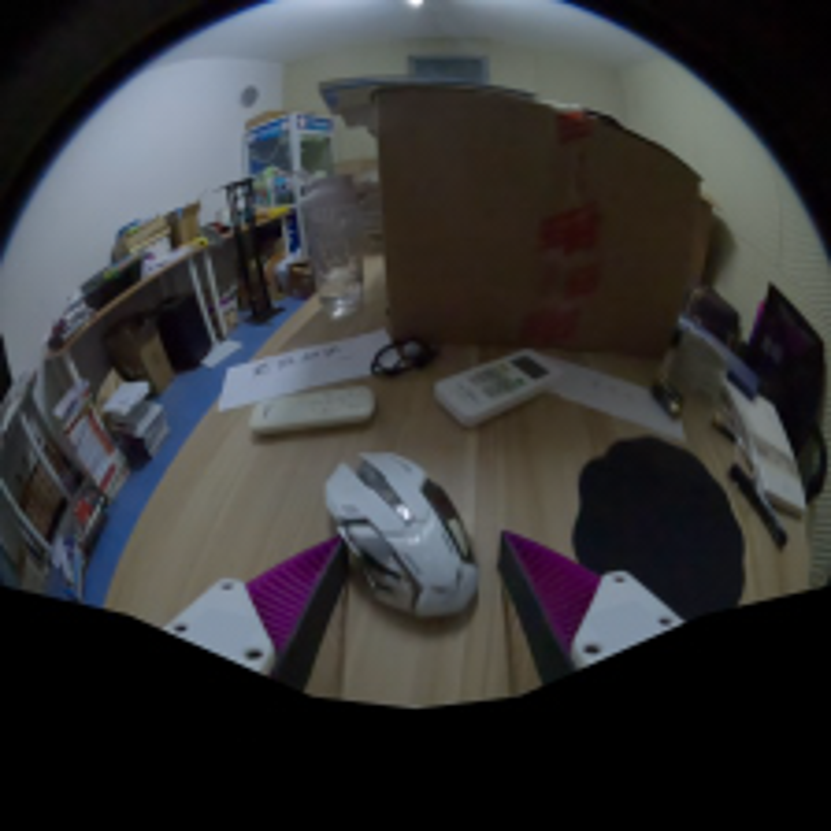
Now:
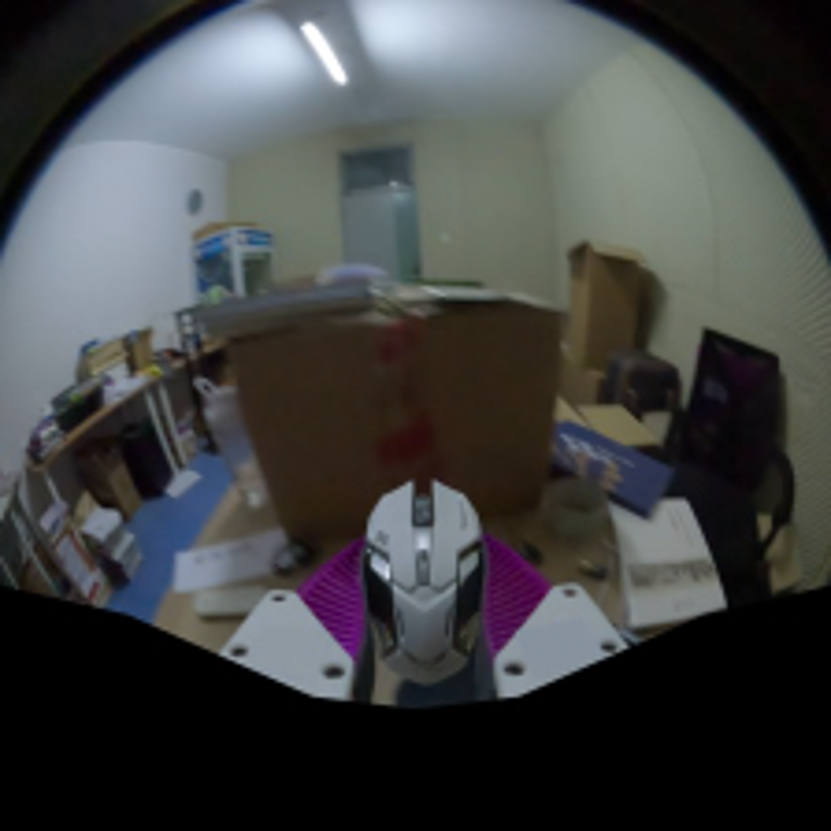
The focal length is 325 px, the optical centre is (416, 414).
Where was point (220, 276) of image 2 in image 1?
[275, 158]
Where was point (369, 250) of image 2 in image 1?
hidden
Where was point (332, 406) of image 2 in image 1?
[501, 166]
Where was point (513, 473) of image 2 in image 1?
[656, 306]
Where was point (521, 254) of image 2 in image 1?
hidden
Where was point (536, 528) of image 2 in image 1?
[667, 376]
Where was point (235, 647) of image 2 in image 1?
on the gripper
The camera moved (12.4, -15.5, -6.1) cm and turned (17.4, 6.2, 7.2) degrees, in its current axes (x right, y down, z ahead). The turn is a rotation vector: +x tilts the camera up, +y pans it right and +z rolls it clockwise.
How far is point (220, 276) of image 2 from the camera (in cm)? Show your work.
In image 1: (275, 158)
Lens distortion: too large to triangulate
Depth by eye ≈ 266.7 cm
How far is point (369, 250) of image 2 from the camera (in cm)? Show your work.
In image 1: hidden, so can't triangulate
Depth by eye ≈ 329.6 cm
